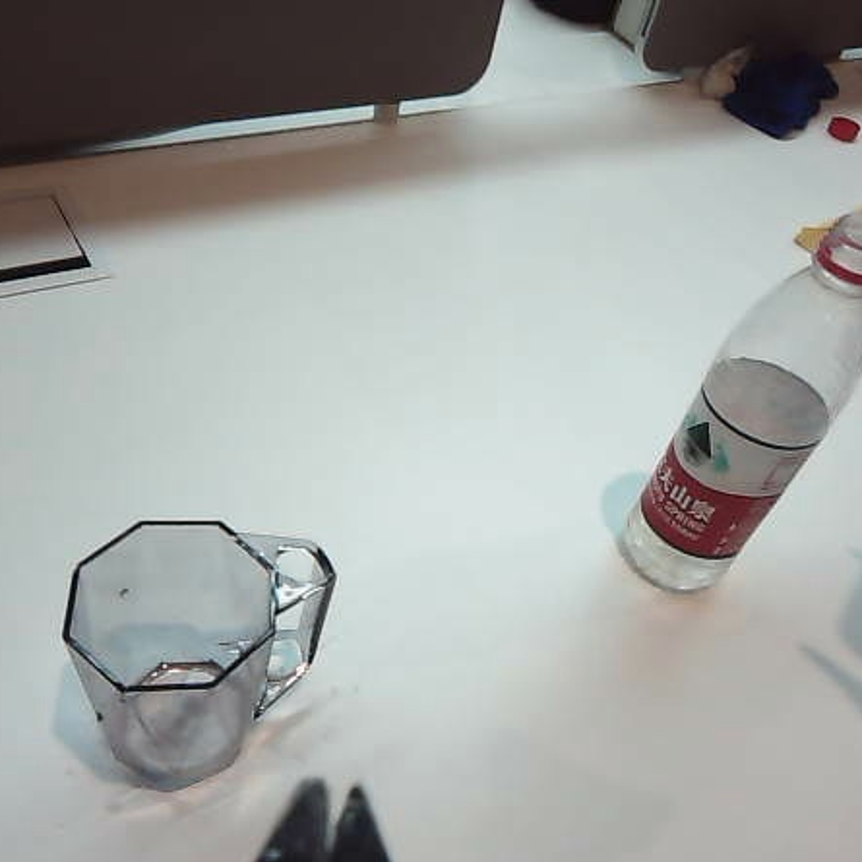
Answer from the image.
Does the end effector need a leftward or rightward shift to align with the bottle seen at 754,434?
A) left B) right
B

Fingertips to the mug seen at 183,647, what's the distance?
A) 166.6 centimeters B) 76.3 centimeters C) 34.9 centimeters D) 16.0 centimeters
C

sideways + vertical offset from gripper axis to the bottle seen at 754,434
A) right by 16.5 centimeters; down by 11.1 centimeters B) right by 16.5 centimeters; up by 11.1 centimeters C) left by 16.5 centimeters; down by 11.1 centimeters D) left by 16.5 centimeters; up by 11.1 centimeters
A

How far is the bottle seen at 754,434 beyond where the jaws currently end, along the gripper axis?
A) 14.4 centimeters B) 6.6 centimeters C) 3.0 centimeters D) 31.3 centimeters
D

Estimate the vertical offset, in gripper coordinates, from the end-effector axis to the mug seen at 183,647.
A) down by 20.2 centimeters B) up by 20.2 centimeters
A

